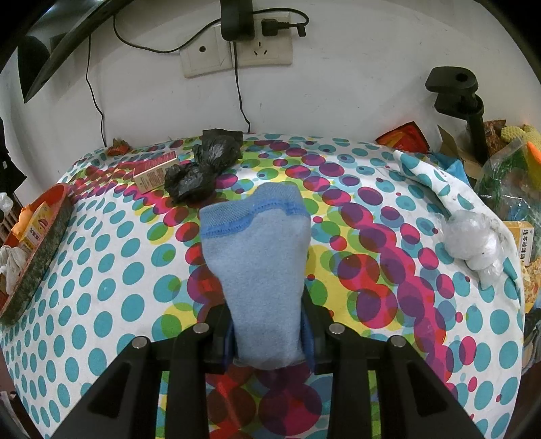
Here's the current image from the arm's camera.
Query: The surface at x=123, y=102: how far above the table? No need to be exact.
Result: 0.12 m
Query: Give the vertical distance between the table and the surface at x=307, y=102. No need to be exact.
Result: 0.05 m
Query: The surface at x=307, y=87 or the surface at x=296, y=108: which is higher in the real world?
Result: The surface at x=307, y=87
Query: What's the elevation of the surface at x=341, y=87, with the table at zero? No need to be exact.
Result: 0.08 m
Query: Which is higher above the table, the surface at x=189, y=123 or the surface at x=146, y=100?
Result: The surface at x=146, y=100
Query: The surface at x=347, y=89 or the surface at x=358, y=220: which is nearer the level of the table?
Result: The surface at x=358, y=220
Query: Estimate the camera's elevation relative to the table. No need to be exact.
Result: 0.13 m
